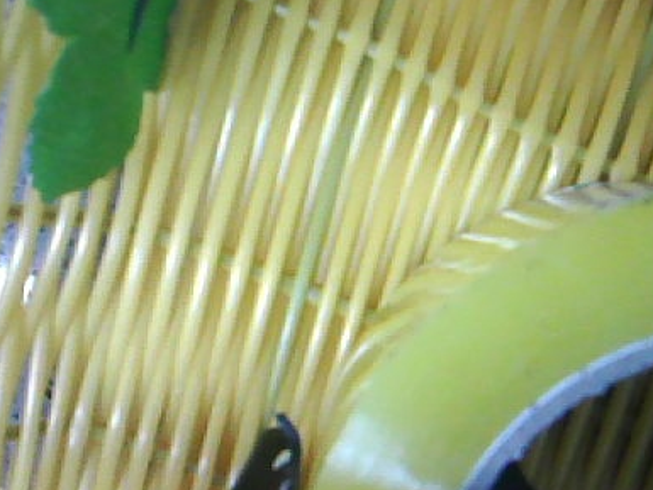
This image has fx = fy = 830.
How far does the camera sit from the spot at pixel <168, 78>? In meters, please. Around 0.143 meters.
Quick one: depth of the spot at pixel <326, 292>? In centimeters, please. Around 14.5 centimeters.
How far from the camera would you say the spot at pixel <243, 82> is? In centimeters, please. Around 14.4 centimeters.
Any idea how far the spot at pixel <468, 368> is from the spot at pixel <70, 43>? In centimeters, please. Around 6.7 centimeters.
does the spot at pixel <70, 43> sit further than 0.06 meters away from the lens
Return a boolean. True
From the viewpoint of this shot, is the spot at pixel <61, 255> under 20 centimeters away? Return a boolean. True
